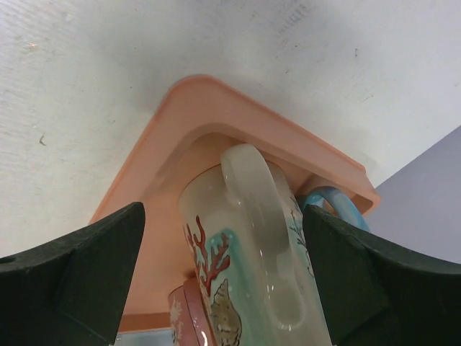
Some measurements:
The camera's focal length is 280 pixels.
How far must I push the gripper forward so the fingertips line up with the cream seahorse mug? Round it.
0.02 metres
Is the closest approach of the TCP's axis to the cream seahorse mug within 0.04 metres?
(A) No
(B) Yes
B
